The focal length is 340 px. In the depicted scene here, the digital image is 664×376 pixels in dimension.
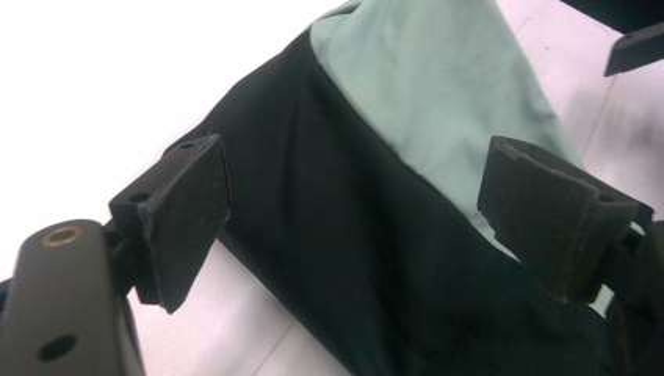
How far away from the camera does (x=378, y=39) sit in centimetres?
13.3

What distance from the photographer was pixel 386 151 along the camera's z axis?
128 mm

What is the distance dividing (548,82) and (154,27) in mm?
306

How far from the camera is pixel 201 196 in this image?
0.288 feet

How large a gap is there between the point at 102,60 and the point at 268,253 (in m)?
0.18

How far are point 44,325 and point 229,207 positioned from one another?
0.06 metres

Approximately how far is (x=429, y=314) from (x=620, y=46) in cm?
20.1

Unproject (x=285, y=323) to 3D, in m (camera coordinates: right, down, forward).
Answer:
(-0.021, 0.064, 0.158)

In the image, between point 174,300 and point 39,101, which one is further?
point 39,101

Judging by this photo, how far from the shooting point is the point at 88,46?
0.22 metres

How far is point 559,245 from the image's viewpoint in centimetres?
7.6

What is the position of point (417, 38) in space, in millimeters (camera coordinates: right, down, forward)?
(34, -58, 132)

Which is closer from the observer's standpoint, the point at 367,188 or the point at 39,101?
the point at 367,188

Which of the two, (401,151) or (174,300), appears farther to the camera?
(401,151)

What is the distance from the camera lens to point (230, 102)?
0.15 meters

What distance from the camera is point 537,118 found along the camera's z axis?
0.14 m

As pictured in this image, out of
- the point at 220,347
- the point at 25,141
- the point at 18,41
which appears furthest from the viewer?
the point at 18,41

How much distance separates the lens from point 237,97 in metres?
0.15

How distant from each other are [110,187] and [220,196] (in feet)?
0.36

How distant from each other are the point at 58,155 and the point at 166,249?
0.15 metres

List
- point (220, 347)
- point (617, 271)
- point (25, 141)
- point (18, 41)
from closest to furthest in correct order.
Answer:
point (617, 271), point (220, 347), point (25, 141), point (18, 41)

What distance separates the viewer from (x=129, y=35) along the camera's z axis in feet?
0.74

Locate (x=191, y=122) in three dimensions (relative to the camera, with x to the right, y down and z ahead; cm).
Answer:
(-8.3, -3.9, 20.3)
